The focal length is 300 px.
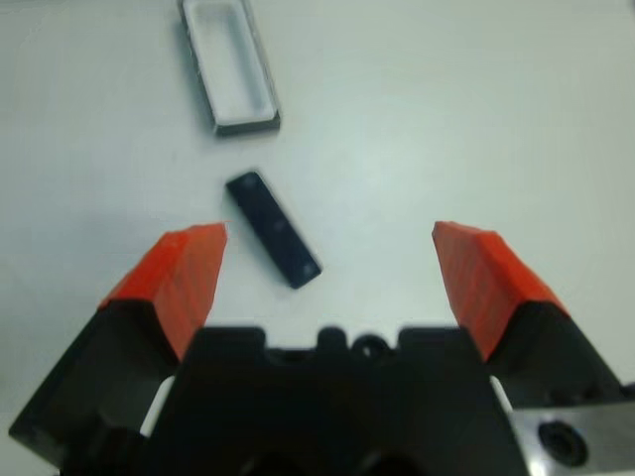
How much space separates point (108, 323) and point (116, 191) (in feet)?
0.571

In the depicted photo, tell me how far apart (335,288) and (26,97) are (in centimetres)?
24.9

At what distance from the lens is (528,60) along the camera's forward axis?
292 mm

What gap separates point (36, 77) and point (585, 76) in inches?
19.43

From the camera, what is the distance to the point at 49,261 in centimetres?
18.7

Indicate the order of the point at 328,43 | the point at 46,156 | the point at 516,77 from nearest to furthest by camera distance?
the point at 46,156 → the point at 328,43 → the point at 516,77

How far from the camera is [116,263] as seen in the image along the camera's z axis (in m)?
0.195

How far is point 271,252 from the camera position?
20.8 centimetres

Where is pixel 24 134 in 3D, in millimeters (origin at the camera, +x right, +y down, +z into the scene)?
(-200, -81, 189)

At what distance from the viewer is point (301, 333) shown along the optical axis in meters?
0.217

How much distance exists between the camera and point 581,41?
0.313 metres

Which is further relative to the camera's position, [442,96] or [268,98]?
[442,96]

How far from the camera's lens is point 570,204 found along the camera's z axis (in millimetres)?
283

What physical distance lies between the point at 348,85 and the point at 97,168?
197 mm

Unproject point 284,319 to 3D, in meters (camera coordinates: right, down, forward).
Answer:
(-0.031, 0.046, 0.215)

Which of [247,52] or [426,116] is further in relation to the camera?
[426,116]

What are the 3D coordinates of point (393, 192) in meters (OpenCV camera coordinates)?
(0.055, -0.053, 0.244)

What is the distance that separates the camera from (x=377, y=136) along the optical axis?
0.246 meters

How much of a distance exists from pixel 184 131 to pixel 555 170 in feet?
1.085

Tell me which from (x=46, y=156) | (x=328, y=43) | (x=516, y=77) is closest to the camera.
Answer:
(x=46, y=156)

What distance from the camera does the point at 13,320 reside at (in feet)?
0.590

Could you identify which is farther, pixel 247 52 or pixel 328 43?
pixel 328 43

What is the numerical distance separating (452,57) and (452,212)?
5.83 inches
